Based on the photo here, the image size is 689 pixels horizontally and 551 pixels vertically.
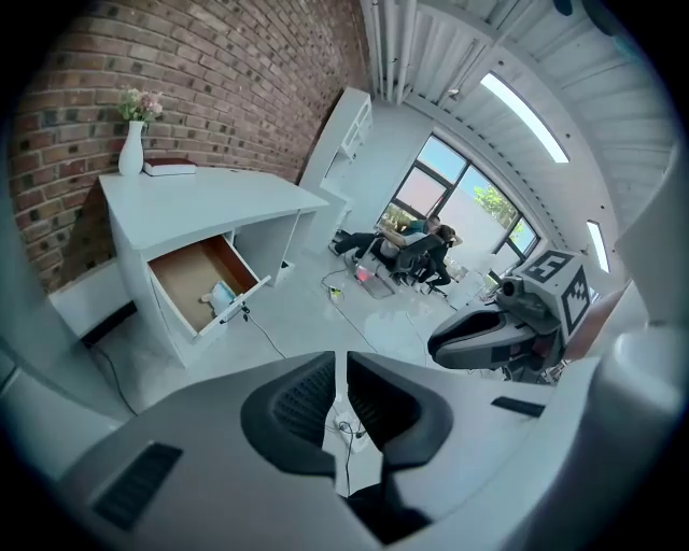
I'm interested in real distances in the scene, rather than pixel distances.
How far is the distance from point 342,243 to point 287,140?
1469mm

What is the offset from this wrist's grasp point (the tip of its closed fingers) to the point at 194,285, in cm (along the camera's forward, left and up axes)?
(34.7, 54.9, 1.5)

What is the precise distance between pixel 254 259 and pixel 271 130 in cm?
108.3

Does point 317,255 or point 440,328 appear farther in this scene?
point 317,255

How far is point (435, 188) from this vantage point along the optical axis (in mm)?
2935

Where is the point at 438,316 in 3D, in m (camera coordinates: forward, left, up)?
(2.577, -1.630, -0.738)

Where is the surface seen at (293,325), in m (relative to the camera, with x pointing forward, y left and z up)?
(1.166, 0.395, -0.383)

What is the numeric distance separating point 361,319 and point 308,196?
4.024 feet

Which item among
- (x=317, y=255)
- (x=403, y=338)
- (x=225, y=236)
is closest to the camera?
(x=225, y=236)

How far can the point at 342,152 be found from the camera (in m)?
1.872

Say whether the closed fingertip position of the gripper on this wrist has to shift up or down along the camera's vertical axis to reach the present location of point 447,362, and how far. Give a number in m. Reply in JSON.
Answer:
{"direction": "down", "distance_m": 0.036}

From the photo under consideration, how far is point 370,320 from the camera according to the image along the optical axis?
1661 mm

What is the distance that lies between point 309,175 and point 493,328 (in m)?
2.185

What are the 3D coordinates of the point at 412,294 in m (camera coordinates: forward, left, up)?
(2.738, -1.186, -0.343)

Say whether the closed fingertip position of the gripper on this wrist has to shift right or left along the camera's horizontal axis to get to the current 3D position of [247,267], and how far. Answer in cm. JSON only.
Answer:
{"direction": "left", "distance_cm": 39.1}

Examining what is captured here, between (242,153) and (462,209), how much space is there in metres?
3.947

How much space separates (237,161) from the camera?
0.891 m

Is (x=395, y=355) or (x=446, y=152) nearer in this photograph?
(x=395, y=355)

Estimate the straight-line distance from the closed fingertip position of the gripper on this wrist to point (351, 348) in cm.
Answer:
128.0

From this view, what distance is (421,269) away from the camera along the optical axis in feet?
9.566

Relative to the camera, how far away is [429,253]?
2.832 meters

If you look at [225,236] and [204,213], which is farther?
[225,236]

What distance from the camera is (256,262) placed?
4.125 feet

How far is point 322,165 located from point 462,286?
367.1 centimetres

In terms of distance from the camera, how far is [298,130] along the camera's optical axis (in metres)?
1.265

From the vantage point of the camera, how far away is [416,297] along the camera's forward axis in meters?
2.714

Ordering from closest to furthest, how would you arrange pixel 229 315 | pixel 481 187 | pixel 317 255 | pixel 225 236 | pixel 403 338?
pixel 225 236 → pixel 229 315 → pixel 403 338 → pixel 317 255 → pixel 481 187
